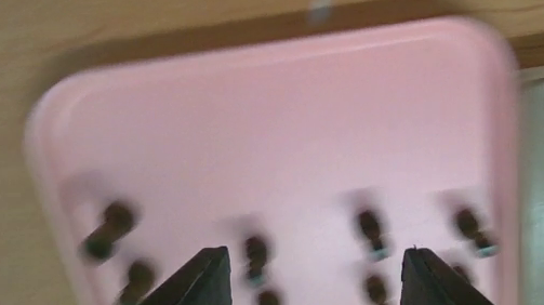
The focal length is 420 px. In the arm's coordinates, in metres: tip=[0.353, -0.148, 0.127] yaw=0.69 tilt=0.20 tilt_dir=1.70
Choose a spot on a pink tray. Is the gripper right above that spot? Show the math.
Pink tray: pixel (228, 143)
Going straight down, the gripper lands at: (293, 130)
Offset right in the image ~ -0.031 m
Offset up in the image ~ -0.006 m
Image right, in the arm's axes = (cos(yaw), sin(yaw)) = (cos(0.69), sin(0.69)) = (0.771, 0.637)
Image up, in the arm's axes = (-sin(yaw), cos(yaw)) = (-0.637, 0.771)
Move = offset right * image right + offset up * image up = -0.031 * (0.771, 0.637) + (-0.006) * (-0.637, 0.771) = (-0.020, -0.024) m
Goal = tip + move = (0.353, -0.148) + (-0.020, -0.024) = (0.333, -0.172) m
Length of the move = sqrt((-0.020)**2 + (-0.024)**2) = 0.031 m
Lined up (within 0.02 m)? 0.031 >= 0.02, so no
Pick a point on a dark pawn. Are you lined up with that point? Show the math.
Dark pawn: pixel (118, 219)
Going straight down, the gripper lands at: (293, 130)
Offset right in the image ~ -0.086 m
Offset up in the image ~ -0.041 m
Image right, in the arm's axes = (cos(yaw), sin(yaw)) = (cos(0.69), sin(0.69)) = (0.771, 0.637)
Image up, in the arm's axes = (-sin(yaw), cos(yaw)) = (-0.637, 0.771)
Move = offset right * image right + offset up * image up = -0.086 * (0.771, 0.637) + (-0.041) * (-0.637, 0.771) = (-0.040, -0.086) m
Goal = tip + move = (0.353, -0.148) + (-0.040, -0.086) = (0.313, -0.234) m
Length of the move = sqrt((-0.040)**2 + (-0.086)**2) = 0.095 m
Lined up (within 0.02 m)? 0.095 >= 0.02, so no
